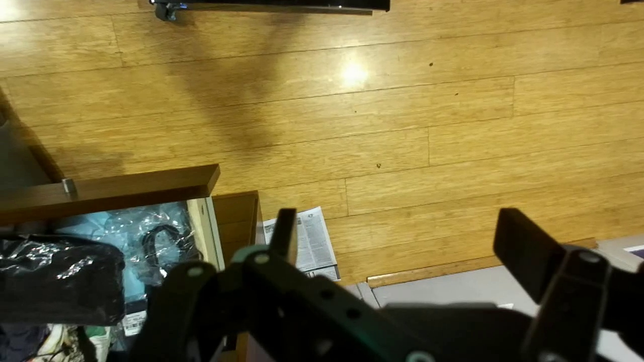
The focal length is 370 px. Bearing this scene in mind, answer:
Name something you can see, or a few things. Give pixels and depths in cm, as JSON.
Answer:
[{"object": "printed sheet", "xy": [314, 242], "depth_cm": 126.6}]

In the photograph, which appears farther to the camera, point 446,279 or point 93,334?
point 446,279

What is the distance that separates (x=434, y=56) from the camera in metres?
1.179

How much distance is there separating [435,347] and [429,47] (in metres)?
1.223

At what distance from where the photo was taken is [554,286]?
3.73 inches

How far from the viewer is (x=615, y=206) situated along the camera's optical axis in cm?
144.6

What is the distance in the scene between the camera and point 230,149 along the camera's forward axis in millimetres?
1152

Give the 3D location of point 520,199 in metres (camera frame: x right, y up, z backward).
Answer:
(0.725, -0.066, -1.369)

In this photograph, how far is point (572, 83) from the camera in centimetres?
127.6

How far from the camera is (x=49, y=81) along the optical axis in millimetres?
1025

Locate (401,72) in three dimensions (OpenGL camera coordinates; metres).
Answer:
(0.244, 0.351, -1.175)

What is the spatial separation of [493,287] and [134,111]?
4.304 feet

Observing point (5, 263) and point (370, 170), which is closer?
point (5, 263)

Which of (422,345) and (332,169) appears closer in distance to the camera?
(422,345)

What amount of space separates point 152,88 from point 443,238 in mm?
1090

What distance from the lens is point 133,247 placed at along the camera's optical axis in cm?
46.9

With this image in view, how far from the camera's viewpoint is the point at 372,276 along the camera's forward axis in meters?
1.351

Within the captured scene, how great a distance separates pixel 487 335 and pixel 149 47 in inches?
46.08
